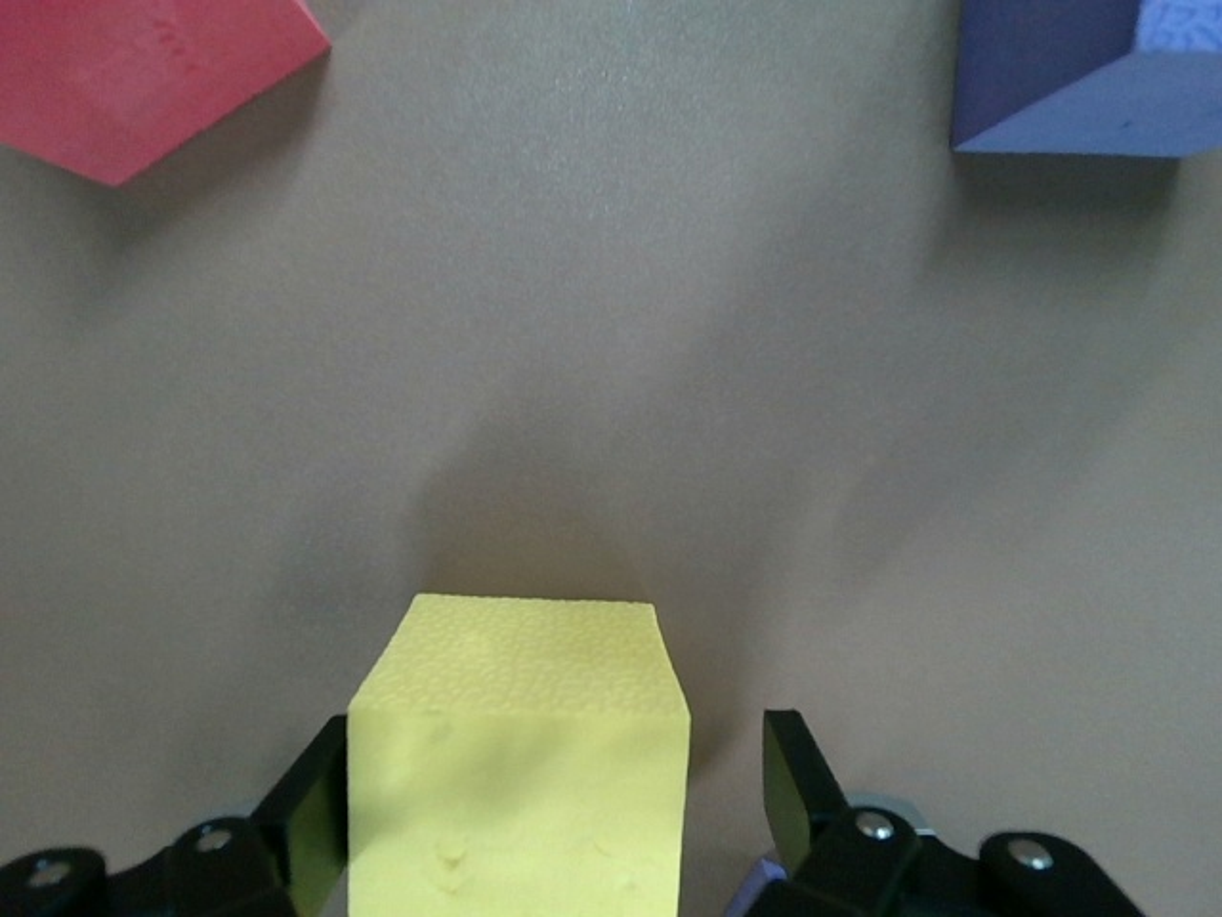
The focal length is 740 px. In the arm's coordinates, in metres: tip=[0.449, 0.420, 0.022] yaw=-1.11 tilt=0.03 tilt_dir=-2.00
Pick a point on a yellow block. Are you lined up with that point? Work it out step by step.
Yellow block: pixel (516, 767)
Where the gripper would land: (566, 730)
Gap right in the image ≈ -0.007 m
Gap up in the image ≈ 0.013 m, ignoring height (the point only appears below the landing spot because of the viewpoint)
Image right, in the arm's axes = (cos(yaw), sin(yaw)) = (cos(-1.11), sin(-1.11)) = (0.445, -0.896)
Image up, in the arm's axes = (-sin(yaw), cos(yaw)) = (0.896, 0.445)
Move = gap right × image right + gap up × image up = -0.007 × (0.445, -0.896) + 0.013 × (0.896, 0.445) = (0.009, 0.012) m
New position = tip + move = (0.449, 0.420) + (0.009, 0.012) = (0.458, 0.432) m
Length of the move = √(0.009² + 0.012²) = 0.015 m
Lined up (within 0.02 m)? 0.015 < 0.02, so yes
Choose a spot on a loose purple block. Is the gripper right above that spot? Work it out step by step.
Loose purple block: pixel (1079, 79)
Where the gripper would land: (566, 730)
Gap right in the image ≈ 0.096 m
Gap up in the image ≈ 0.132 m
Image right, in the arm's axes = (cos(yaw), sin(yaw)) = (cos(-1.11), sin(-1.11)) = (0.445, -0.896)
Image up, in the arm's axes = (-sin(yaw), cos(yaw)) = (0.896, 0.445)
Move = gap right × image right + gap up × image up = 0.096 × (0.445, -0.896) + 0.132 × (0.896, 0.445) = (0.161, -0.027) m
New position = tip + move = (0.449, 0.420) + (0.161, -0.027) = (0.610, 0.393) m
Length of the move = √(0.161² + (-0.027)²) = 0.163 m
Lined up (within 0.02 m)? 0.163 ≥ 0.02, so no
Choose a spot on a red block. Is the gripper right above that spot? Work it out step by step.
Red block: pixel (134, 79)
Where the gripper would land: (566, 730)
Gap right in the image ≈ -0.079 m
Gap up in the image ≈ 0.135 m
Image right, in the arm's axes = (cos(yaw), sin(yaw)) = (cos(-1.11), sin(-1.11)) = (0.445, -0.896)
Image up, in the arm's axes = (-sin(yaw), cos(yaw)) = (0.896, 0.445)
Move = gap right × image right + gap up × image up = -0.079 × (0.445, -0.896) + 0.135 × (0.896, 0.445) = (0.086, 0.131) m
New position = tip + move = (0.449, 0.420) + (0.086, 0.131) = (0.535, 0.551) m
Length of the move = √(0.086² + 0.131²) = 0.157 m
Lined up (within 0.02 m)? 0.157 ≥ 0.02, so no
